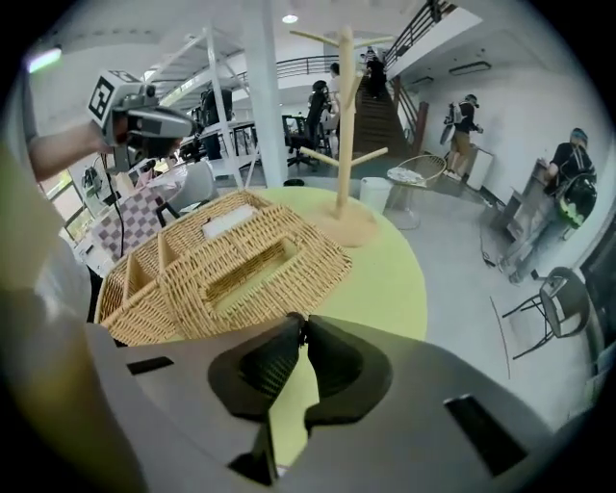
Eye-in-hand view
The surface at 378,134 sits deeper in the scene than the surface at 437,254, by 1.68 meters.
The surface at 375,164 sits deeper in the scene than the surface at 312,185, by 0.33 meters.
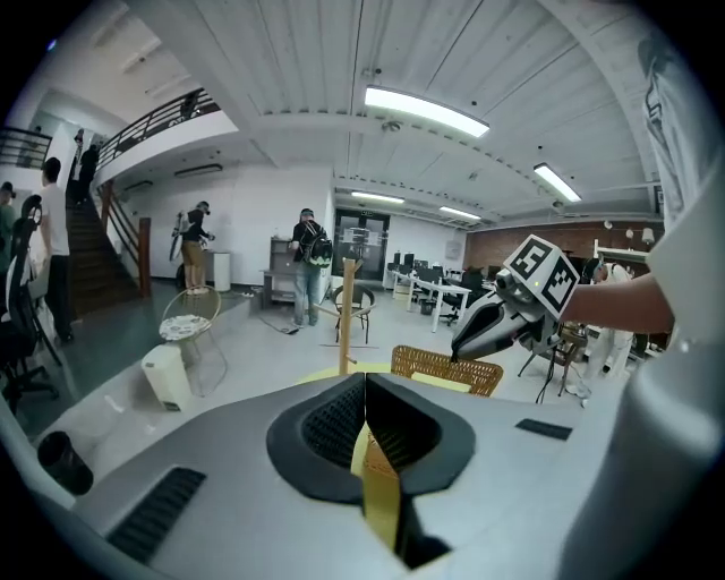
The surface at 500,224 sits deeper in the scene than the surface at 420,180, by 0.86 meters.
